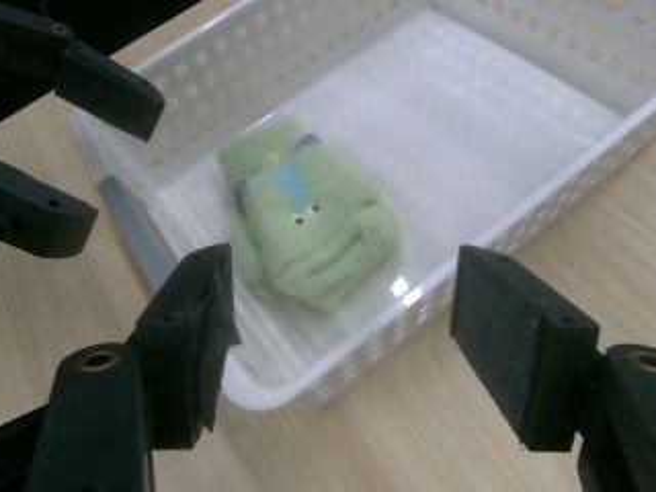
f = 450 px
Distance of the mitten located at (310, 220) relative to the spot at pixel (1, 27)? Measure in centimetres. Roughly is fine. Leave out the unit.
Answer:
15
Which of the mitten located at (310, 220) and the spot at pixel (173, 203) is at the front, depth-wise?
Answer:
mitten located at (310, 220)
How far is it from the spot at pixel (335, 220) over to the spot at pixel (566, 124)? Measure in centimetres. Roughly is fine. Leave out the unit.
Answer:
17
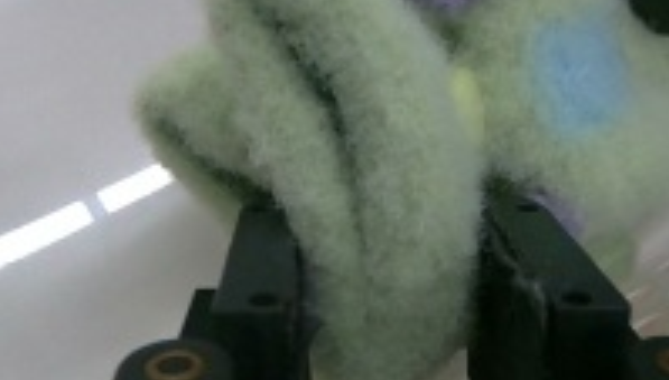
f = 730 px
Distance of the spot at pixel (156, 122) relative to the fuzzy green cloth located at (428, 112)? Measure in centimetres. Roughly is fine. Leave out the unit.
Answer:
4
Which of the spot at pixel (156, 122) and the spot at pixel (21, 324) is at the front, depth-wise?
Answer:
spot at pixel (156, 122)
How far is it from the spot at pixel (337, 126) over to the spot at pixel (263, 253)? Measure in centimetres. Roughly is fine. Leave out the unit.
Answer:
2
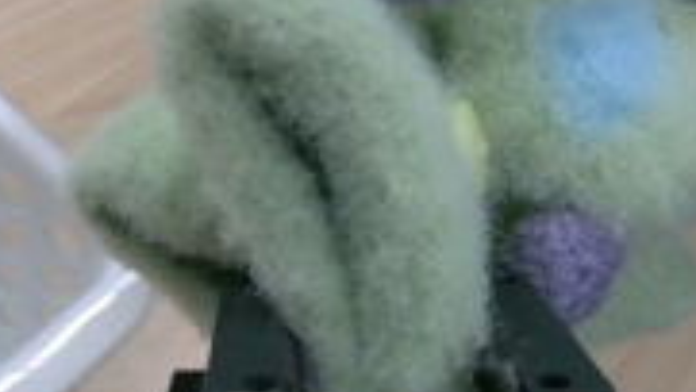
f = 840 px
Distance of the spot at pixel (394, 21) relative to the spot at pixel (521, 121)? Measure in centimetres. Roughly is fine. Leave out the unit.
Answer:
2
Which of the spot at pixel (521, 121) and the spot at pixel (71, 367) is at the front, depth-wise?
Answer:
spot at pixel (521, 121)
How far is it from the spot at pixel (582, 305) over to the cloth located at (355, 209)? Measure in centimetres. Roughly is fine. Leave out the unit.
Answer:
3
